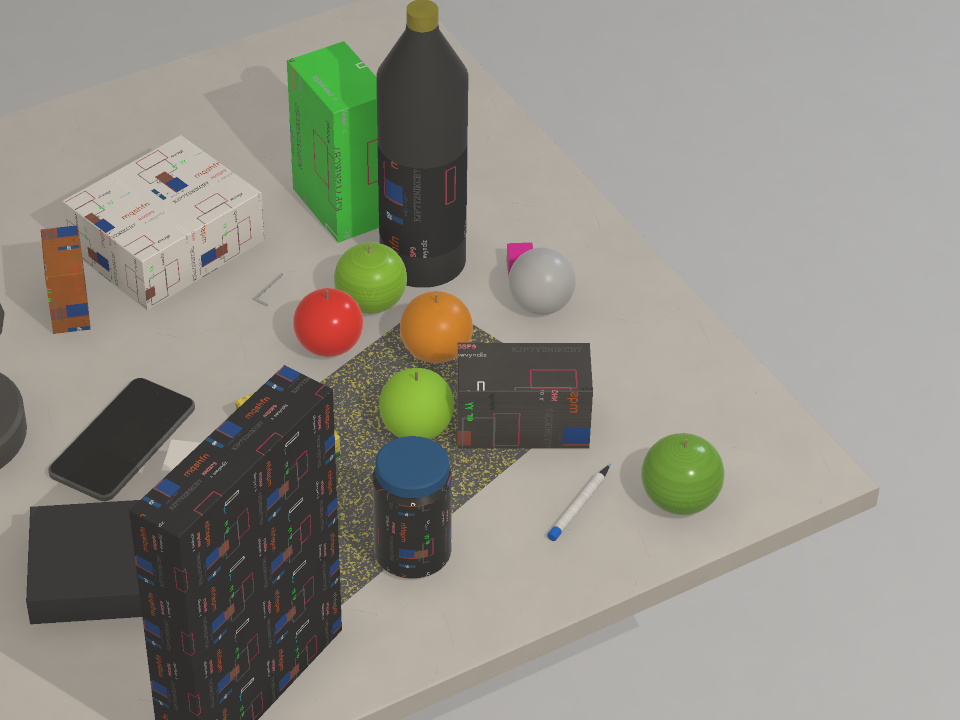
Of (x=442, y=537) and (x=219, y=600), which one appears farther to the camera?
(x=442, y=537)

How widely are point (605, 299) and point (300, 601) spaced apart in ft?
1.84

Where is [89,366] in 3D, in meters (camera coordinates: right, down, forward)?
(-0.379, 0.006, 2.385)

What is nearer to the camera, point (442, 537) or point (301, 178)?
point (442, 537)

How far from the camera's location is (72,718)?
2.08 m

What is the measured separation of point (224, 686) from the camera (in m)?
2.00

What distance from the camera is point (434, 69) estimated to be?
2.31m

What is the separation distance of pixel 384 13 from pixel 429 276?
468 mm

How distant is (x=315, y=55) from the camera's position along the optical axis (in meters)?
2.47

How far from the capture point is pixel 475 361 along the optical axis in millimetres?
2287

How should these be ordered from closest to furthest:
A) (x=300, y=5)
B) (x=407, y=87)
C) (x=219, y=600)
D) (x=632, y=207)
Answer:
(x=219, y=600), (x=407, y=87), (x=632, y=207), (x=300, y=5)

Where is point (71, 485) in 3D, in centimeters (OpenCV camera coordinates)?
(-37.6, 11.6, 226.4)

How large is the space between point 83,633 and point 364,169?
0.59m

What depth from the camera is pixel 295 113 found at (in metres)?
2.50

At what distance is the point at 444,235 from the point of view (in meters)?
2.43

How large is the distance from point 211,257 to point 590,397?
1.467 ft

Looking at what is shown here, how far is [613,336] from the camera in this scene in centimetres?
242.6
